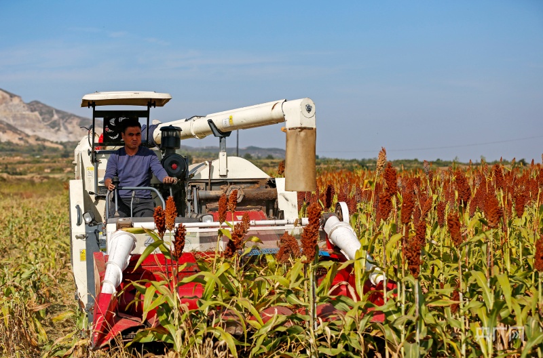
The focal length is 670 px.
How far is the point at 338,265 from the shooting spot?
17.4 feet

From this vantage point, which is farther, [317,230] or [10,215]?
[10,215]

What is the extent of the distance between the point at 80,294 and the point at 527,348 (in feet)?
13.9

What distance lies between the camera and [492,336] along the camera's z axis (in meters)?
4.03

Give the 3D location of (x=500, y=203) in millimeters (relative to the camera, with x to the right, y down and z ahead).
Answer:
(2313, 243, 6719)

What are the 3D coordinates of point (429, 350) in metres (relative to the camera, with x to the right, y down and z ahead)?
(1.03, 1.13, 4.36)

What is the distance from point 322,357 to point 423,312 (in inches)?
31.6

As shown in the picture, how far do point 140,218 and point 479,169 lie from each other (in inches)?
268

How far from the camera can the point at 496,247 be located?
5789mm

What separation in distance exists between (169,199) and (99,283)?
1.23 metres

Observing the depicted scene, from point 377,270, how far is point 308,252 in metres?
1.01

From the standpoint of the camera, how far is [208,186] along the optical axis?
25.7 ft

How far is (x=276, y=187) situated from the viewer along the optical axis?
7.65 m

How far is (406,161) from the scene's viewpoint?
93.0 feet

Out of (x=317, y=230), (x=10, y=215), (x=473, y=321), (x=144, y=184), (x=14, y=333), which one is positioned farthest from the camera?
(x=10, y=215)

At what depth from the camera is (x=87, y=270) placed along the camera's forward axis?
18.7 ft

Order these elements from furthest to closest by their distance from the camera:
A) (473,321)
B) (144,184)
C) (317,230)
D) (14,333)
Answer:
1. (144,184)
2. (14,333)
3. (473,321)
4. (317,230)

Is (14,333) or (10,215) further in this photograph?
(10,215)

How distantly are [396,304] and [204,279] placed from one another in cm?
130

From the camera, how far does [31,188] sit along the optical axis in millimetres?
28750

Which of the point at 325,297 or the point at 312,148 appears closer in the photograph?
the point at 325,297

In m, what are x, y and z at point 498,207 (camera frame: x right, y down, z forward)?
(1.37, 0.17, 4.01)

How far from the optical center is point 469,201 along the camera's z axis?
6723 mm
